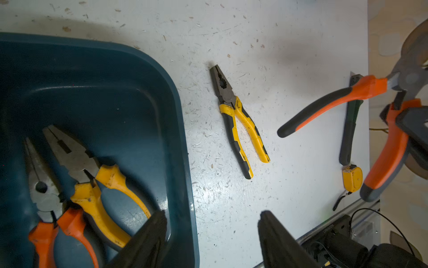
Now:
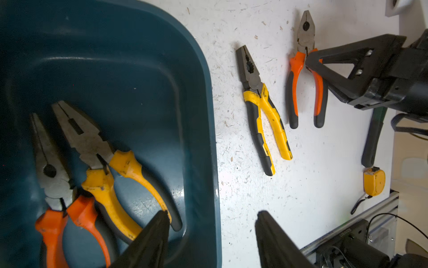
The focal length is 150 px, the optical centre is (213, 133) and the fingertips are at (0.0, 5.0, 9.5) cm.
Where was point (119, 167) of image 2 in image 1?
[105, 179]
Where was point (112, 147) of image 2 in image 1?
[97, 163]
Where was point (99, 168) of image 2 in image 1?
[86, 182]
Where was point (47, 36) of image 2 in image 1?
[38, 72]
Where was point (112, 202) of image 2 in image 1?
[99, 212]
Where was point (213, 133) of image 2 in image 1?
[185, 146]
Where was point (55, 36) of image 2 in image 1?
[45, 72]
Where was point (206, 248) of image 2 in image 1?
[187, 249]
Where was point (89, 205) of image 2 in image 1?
[78, 216]
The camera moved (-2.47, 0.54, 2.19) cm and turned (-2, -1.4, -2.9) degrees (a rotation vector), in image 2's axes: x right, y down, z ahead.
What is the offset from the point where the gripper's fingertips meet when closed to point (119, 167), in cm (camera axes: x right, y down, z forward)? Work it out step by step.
In image 1: (105, 179)
Lens distortion: small, but non-square pixels can throw off triangulation
Depth ≈ 13.9 cm
Right of the camera ≈ -8.7 cm
Down from the camera ≈ 2.9 cm
From the fingertips = (right, down, depth) − fingertips = (-8.7, 2.9, 13.9) − (0.0, 5.0, 9.5) = (-8.7, -2.1, 4.4) cm
Between the fingers? no
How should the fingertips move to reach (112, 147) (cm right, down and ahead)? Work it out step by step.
In image 1: (97, 163)
Lens distortion: small, but non-square pixels can throw off triangulation
Depth ≈ 14.1 cm
Right of the camera = (x − centre x) × depth ÷ focal length = (112 − 213) × 14.1 ÷ 150 = -9.5 cm
Down from the camera = (y − centre y) × depth ÷ focal length = (147 − 133) × 14.1 ÷ 150 = 1.3 cm
From the fingertips = (right, down, depth) − fingertips = (-9.5, 1.3, 14.1) − (0.0, 5.0, 9.5) = (-9.5, -3.7, 4.6) cm
Between the fingers? no
